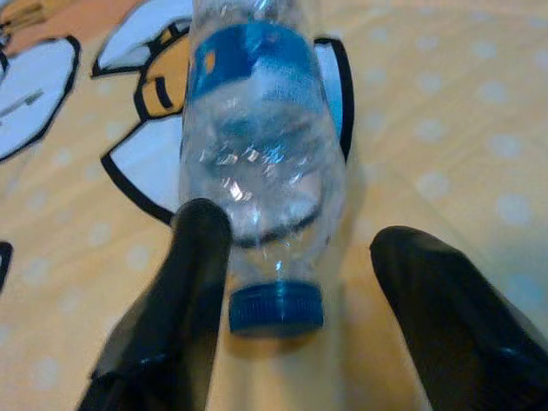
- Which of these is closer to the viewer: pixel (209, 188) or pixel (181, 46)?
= pixel (209, 188)
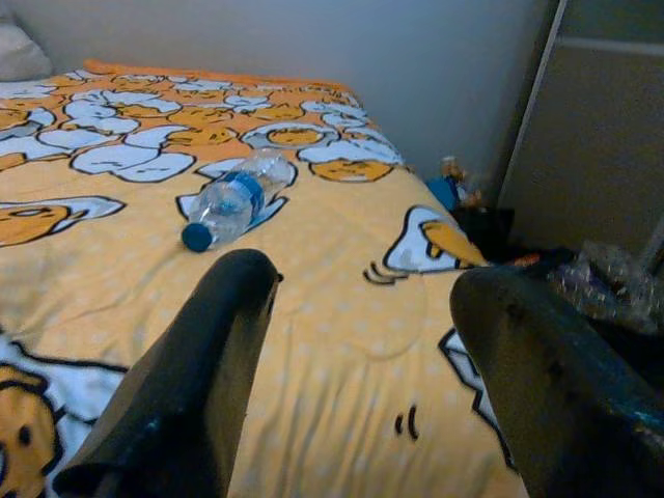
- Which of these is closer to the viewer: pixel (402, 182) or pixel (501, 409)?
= pixel (501, 409)
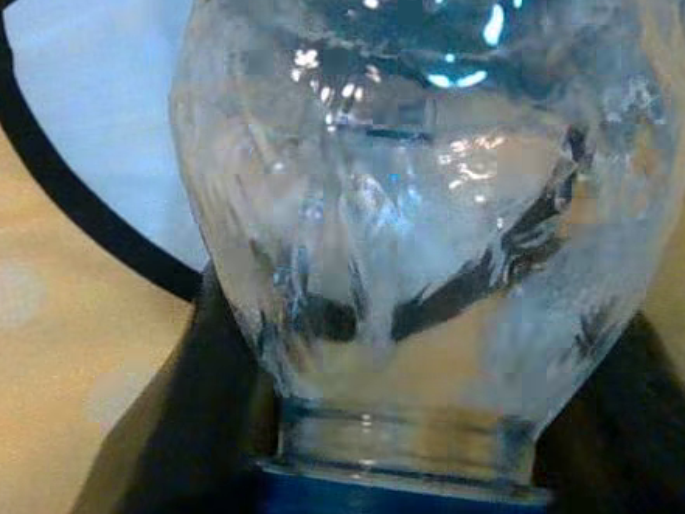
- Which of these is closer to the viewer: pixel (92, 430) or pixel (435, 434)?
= pixel (435, 434)
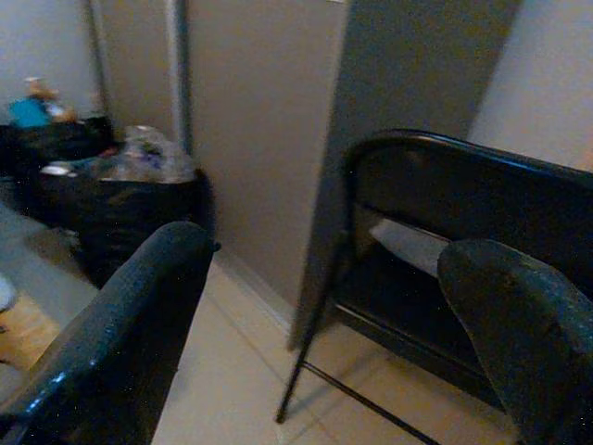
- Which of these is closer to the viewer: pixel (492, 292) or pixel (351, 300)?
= pixel (492, 292)
